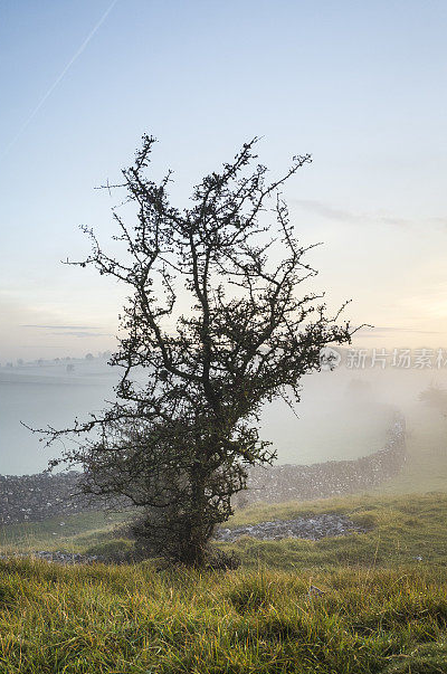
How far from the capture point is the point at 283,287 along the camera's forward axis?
10.2 meters

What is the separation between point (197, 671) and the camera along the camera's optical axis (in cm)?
309

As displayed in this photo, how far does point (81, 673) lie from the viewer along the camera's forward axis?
3.18m

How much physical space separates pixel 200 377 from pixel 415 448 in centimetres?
6663

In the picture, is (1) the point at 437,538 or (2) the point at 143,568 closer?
(2) the point at 143,568

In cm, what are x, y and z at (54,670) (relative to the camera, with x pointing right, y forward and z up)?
(-141, 324, -277)

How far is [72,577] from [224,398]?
4841 mm

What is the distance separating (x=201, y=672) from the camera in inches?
125

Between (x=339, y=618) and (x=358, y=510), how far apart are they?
21477 mm

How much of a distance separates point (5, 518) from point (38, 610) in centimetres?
3602

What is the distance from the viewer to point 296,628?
3.93 metres

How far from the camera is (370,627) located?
430cm

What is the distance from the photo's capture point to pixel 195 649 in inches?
134

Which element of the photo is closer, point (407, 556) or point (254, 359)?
point (254, 359)

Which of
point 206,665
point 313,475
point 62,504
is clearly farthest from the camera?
point 313,475

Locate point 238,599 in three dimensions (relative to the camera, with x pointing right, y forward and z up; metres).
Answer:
(0.19, 5.30, -3.45)

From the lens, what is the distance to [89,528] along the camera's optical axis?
107 ft

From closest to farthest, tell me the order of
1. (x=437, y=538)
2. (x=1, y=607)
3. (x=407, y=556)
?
(x=1, y=607)
(x=407, y=556)
(x=437, y=538)

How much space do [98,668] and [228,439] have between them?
5.97 metres

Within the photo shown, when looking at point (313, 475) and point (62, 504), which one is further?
point (313, 475)

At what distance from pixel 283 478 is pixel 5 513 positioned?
2860cm

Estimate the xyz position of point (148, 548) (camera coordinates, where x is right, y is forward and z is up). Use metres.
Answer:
(-3.10, 16.41, -8.66)

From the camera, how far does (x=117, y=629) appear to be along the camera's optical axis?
3.84 meters
